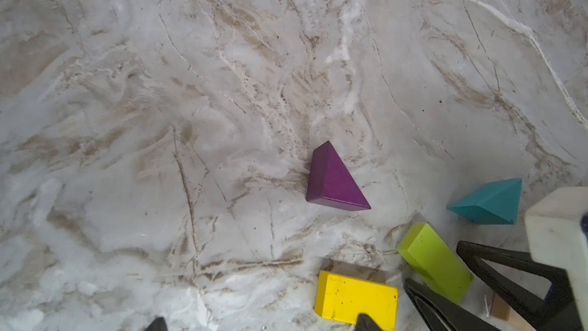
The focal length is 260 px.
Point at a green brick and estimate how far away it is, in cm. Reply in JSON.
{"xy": [427, 253], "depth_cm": 21.5}
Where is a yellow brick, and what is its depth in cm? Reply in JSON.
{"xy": [348, 297], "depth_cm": 19.6}
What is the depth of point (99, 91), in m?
0.195
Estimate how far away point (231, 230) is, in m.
0.200
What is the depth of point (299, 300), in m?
0.203
